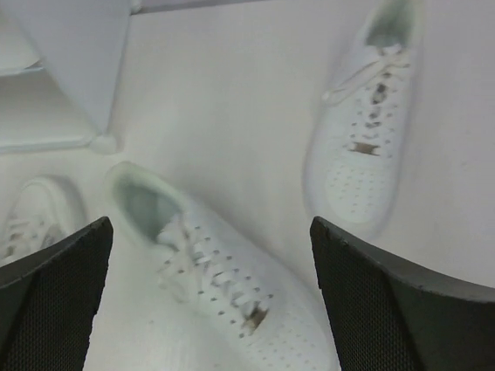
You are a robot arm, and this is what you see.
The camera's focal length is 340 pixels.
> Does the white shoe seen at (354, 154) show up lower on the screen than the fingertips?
No.
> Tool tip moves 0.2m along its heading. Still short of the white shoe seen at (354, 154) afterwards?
No
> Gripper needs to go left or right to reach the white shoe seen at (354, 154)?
I'd say right.
